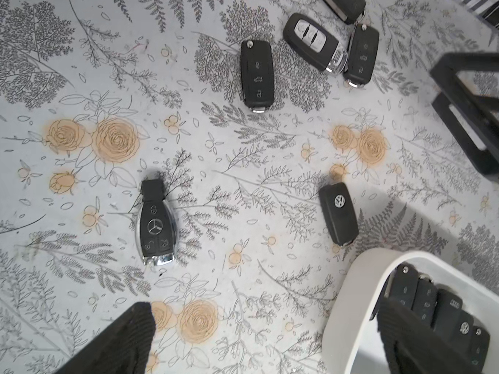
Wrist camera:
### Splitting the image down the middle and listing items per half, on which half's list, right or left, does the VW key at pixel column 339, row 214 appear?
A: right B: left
A

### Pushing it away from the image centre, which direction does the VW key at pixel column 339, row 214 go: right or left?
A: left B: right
B

